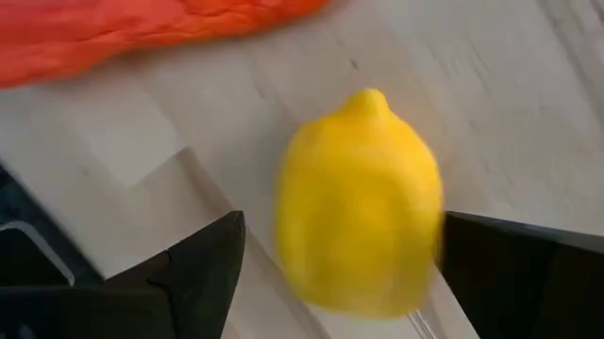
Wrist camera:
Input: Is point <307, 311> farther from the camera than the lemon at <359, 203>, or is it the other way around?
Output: point <307, 311>
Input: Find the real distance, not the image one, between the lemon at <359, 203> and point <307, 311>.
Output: roughly 0.071 m
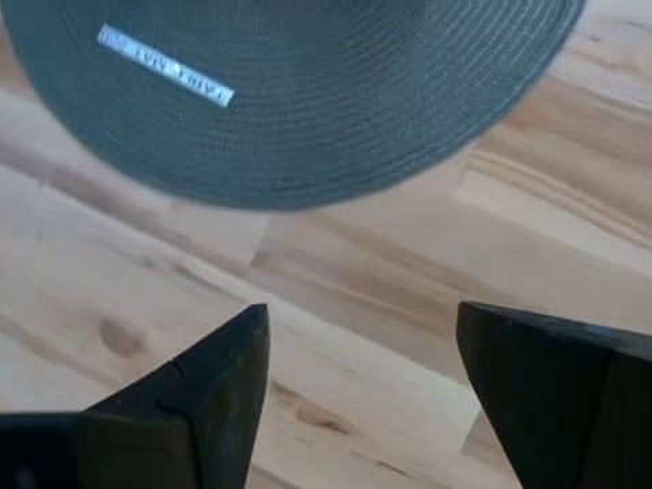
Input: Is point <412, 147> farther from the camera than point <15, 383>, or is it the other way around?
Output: point <15, 383>
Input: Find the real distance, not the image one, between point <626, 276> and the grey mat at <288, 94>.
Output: roughly 0.201 m
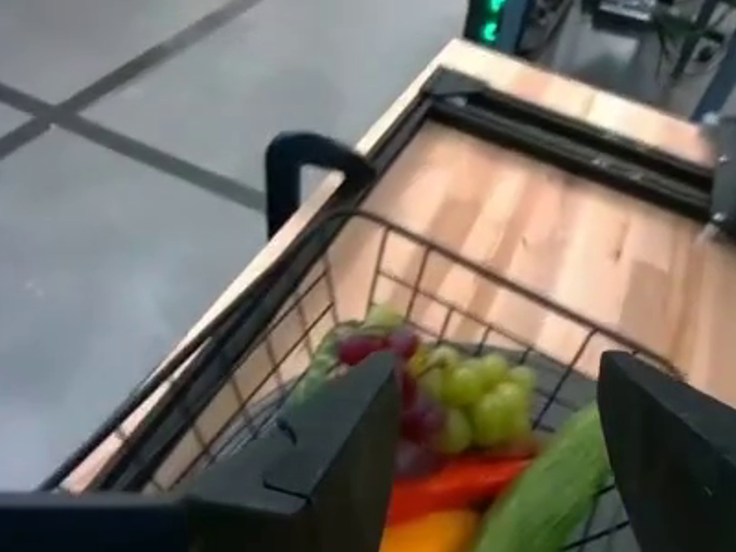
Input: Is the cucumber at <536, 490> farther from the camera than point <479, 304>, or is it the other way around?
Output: point <479, 304>
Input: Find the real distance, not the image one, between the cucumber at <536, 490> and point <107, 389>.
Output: roughly 1.248 m
